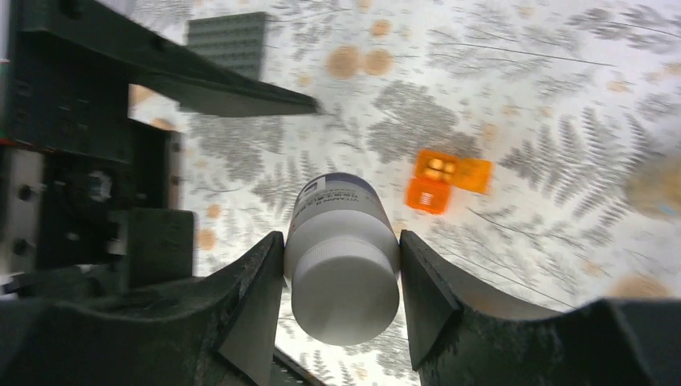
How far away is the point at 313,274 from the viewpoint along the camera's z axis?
0.12 m

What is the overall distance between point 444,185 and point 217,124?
0.31m

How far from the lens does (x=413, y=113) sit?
0.37 meters

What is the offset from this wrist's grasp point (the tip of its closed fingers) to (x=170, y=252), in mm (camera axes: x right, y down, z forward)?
(-93, 12, 38)

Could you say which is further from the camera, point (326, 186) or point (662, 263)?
point (662, 263)

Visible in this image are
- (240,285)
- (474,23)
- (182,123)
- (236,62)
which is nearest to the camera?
(240,285)

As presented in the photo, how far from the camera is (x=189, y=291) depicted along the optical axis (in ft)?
0.28

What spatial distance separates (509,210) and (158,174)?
0.972 feet

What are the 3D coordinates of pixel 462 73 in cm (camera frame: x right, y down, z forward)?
(12.0, -12.5, 35.2)

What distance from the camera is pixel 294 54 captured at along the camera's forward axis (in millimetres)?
425

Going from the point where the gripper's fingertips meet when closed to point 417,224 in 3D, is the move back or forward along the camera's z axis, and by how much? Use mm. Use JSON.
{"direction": "forward", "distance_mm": 212}

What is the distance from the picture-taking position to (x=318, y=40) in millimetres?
413

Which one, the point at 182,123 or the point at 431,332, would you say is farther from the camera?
the point at 182,123

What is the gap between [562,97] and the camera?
1.043 feet

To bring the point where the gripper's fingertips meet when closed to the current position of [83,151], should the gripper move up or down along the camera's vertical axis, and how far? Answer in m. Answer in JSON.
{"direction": "up", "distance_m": 0.037}

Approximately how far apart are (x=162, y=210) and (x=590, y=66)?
366mm

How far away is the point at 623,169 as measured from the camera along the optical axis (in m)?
0.30

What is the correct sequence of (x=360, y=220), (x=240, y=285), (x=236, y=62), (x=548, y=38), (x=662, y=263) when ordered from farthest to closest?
(x=236, y=62) → (x=548, y=38) → (x=662, y=263) → (x=360, y=220) → (x=240, y=285)

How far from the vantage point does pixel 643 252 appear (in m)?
0.29

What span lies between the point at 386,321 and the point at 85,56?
0.507 ft

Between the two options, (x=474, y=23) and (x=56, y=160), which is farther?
(x=474, y=23)

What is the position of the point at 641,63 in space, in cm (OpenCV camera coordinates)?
(25.8, -11.5, 29.8)

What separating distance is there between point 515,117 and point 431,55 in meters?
0.11

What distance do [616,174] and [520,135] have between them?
0.278 feet

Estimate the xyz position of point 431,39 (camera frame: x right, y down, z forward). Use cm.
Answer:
(9.3, -16.6, 36.4)

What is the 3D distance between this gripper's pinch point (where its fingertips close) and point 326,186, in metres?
0.03

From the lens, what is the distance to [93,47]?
0.428ft
